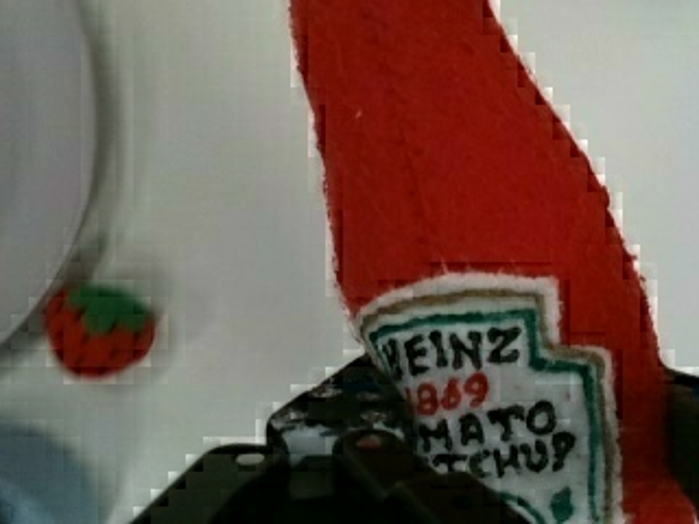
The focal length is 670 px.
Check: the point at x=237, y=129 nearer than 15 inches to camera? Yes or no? Yes.
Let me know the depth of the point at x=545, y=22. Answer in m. Approximately 0.297 metres.
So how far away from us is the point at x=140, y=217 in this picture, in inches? That's 12.3 inches.
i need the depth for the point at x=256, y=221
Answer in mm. 303 millimetres.
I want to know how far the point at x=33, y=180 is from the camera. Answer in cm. About 31.3 centimetres.
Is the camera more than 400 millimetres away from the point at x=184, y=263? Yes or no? No.
